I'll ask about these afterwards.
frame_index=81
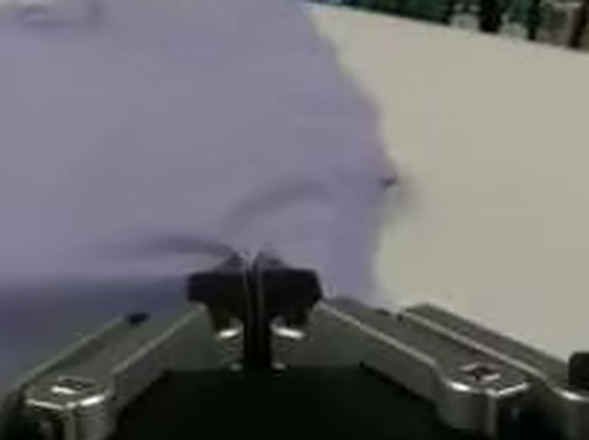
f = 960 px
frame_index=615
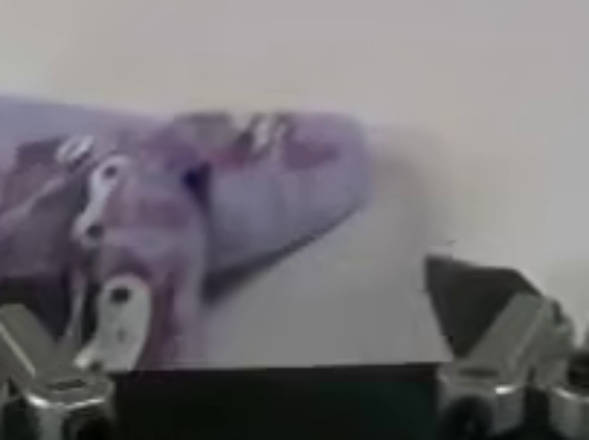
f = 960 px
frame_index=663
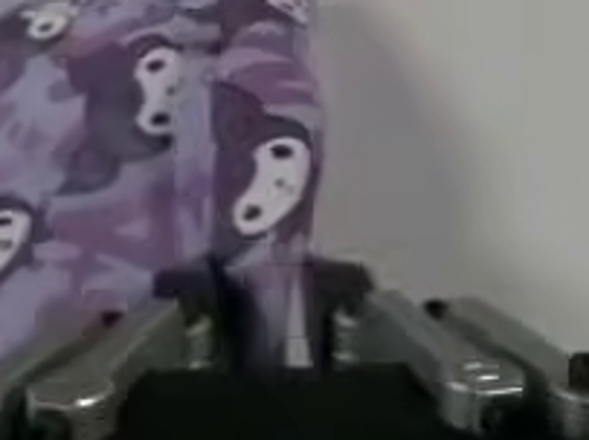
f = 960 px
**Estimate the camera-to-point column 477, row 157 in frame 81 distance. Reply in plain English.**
The range from the camera to point column 477, row 157 in frame 81 is 21.6 inches.

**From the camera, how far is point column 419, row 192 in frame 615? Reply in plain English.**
Point column 419, row 192 in frame 615 appears at a camera distance of 12.4 inches.

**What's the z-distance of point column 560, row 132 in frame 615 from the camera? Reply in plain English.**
From where the picture was taken, point column 560, row 132 in frame 615 is about 12.4 inches away.

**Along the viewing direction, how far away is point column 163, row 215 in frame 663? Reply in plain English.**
Measured from the camera, point column 163, row 215 in frame 663 is 9.9 inches away.

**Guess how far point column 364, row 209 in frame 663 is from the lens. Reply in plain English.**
From the lens, point column 364, row 209 in frame 663 is about 11.1 inches away.

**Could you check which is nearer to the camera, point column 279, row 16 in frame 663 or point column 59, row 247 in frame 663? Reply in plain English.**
When point column 279, row 16 in frame 663 and point column 59, row 247 in frame 663 are compared by distance to the camera, the closer is point column 59, row 247 in frame 663.

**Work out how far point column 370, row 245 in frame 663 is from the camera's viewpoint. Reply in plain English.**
The distance between the lens and point column 370, row 245 in frame 663 is 10.8 inches.

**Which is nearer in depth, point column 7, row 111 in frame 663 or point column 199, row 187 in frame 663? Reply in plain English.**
Looking at point column 7, row 111 in frame 663 and point column 199, row 187 in frame 663, the camera sits closer to point column 199, row 187 in frame 663.

